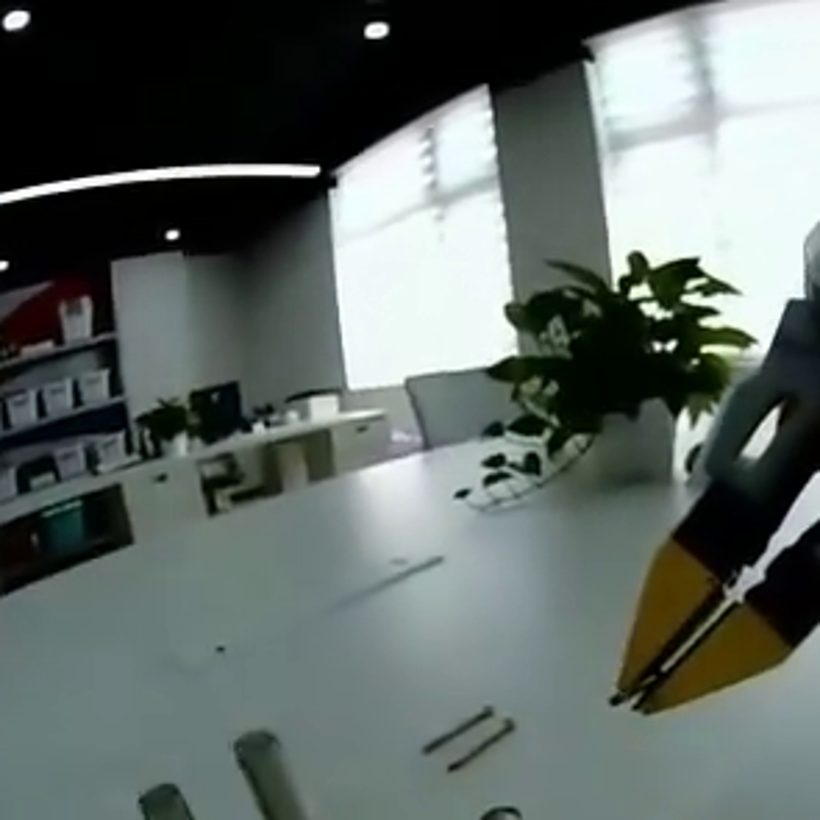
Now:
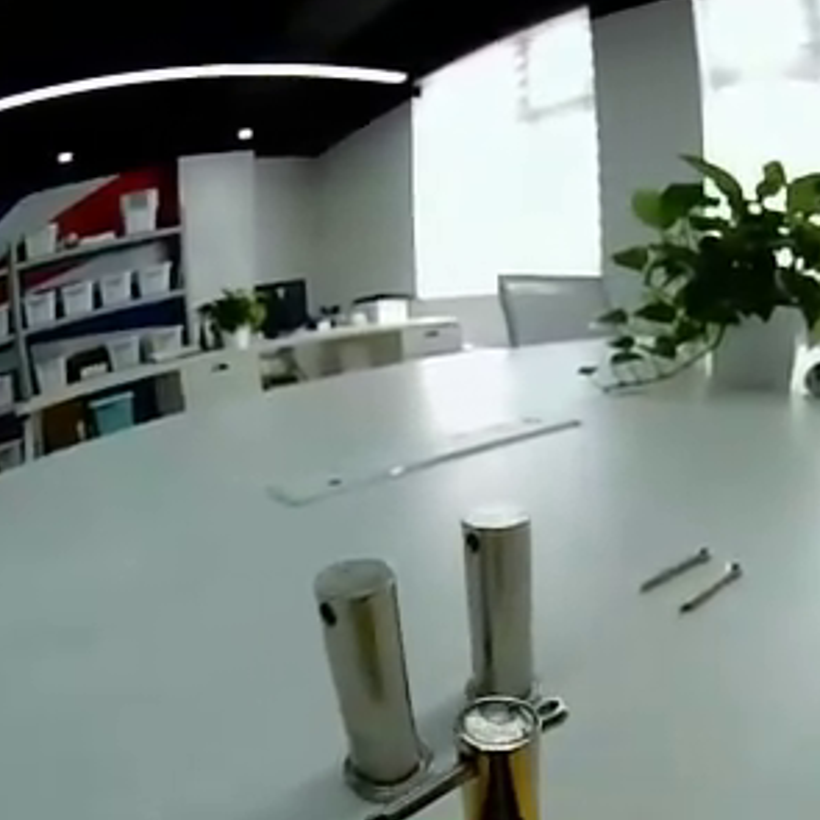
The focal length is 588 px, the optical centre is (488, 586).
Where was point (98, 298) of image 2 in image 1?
[42, 407]
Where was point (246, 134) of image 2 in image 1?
[173, 235]
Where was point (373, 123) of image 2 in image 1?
[293, 217]
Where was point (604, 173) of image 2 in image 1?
[512, 253]
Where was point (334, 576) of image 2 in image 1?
[158, 787]
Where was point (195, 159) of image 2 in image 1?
[127, 263]
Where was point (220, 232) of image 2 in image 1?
[155, 336]
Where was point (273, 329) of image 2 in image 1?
[210, 434]
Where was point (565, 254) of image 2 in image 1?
[480, 338]
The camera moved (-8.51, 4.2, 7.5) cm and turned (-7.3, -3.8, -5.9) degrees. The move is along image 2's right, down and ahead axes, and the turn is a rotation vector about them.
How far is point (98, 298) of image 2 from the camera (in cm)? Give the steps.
Match in image 1: (42, 407)
Lens distortion: too large to triangulate
Depth ≈ 359.5 cm
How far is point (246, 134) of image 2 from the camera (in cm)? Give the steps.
Match in image 1: (173, 235)
Lens distortion: too large to triangulate
Depth ≈ 393.3 cm
